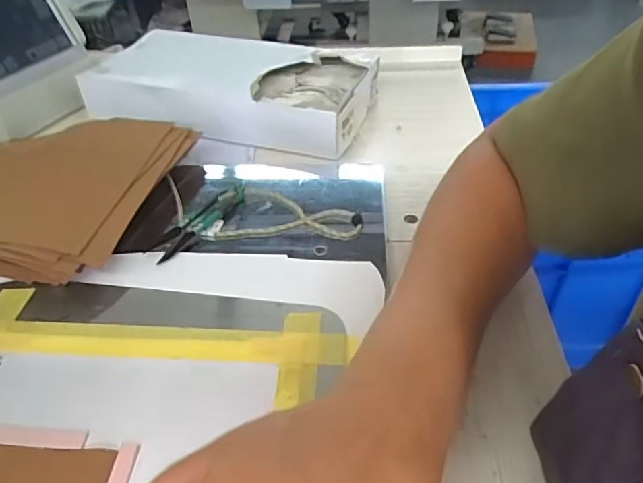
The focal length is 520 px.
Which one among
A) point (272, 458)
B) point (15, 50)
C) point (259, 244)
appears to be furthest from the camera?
point (15, 50)

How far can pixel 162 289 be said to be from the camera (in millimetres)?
377

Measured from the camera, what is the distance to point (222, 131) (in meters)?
0.561

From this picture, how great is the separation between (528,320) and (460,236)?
0.109 meters

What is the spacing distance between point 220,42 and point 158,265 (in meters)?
0.373

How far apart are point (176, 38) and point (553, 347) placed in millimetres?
577

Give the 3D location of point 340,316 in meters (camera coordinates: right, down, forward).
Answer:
(0.013, 0.050, 0.351)

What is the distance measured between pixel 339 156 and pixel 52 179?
26.3 centimetres

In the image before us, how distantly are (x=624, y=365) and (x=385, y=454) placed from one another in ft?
0.315

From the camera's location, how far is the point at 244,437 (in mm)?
217

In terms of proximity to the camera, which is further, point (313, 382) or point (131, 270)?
point (131, 270)

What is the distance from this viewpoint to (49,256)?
0.375 m

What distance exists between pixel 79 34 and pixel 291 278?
1.547 feet

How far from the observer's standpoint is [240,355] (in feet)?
1.087

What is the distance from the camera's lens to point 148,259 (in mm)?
403

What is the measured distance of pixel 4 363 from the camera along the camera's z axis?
1.091ft

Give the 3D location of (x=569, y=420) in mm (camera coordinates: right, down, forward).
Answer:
(100, 72, 211)

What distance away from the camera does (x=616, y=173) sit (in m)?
0.263

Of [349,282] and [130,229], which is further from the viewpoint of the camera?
[130,229]

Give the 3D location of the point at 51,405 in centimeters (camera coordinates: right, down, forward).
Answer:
(-15.9, 9.7, 30.9)

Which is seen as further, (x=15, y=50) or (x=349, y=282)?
(x=15, y=50)

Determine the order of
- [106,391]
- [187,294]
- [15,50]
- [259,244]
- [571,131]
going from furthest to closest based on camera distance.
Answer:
[15,50], [259,244], [187,294], [106,391], [571,131]

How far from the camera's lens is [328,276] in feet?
1.250
